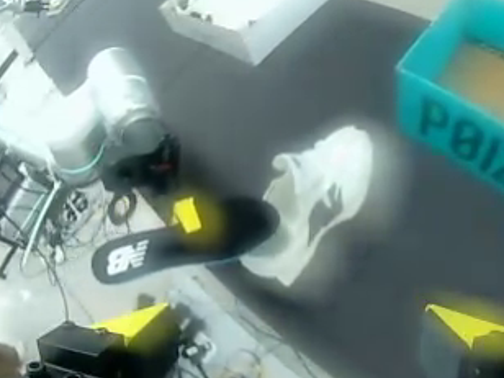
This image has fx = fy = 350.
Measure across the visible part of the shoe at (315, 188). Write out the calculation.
True span: about 26.0 cm
Opposite edges: (284, 283), (335, 131)
Span in pixels = sqrt((335 - 284)^2 + (283 - 131)^2) = 160 px
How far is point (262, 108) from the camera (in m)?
0.69
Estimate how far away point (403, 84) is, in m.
0.49
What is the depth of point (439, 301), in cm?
46.9
